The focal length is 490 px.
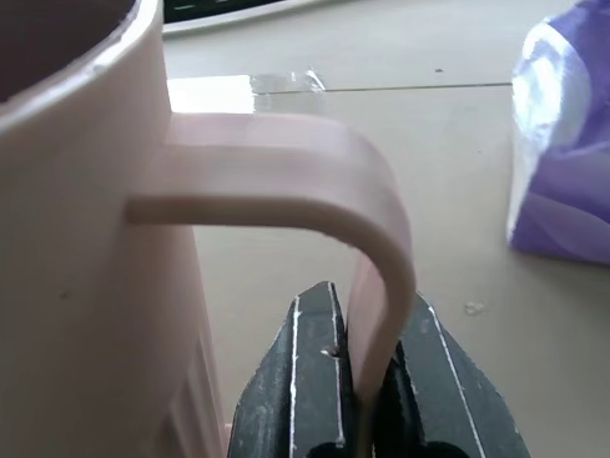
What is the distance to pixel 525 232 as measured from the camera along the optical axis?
169 mm

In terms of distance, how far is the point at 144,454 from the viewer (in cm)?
7.0

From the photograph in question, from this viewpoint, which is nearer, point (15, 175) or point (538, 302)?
point (15, 175)

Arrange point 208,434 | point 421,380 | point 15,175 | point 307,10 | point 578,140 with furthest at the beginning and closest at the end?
1. point 307,10
2. point 578,140
3. point 208,434
4. point 421,380
5. point 15,175

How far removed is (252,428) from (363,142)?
0.040 meters

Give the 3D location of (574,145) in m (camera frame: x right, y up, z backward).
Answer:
(0.081, 0.025, -0.148)

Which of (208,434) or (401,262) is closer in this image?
(401,262)

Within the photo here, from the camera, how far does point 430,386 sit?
0.063 metres

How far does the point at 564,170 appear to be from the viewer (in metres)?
0.149

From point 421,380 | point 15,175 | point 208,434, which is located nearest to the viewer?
point 15,175

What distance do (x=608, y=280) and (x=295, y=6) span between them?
0.367 meters

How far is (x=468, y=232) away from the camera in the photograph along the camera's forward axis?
18.5cm

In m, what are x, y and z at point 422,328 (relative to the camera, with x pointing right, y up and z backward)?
(0.017, -0.015, -0.071)

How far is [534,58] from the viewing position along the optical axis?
0.628 feet

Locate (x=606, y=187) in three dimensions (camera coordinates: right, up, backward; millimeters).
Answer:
(89, 12, -145)

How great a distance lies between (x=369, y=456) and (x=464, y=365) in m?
0.020

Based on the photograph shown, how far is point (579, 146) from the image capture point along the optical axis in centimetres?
14.7

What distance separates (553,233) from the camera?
0.163 meters

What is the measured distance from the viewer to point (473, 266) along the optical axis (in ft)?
0.567

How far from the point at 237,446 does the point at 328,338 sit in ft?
0.065

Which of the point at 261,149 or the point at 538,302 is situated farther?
the point at 538,302

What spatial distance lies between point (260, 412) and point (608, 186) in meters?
0.131
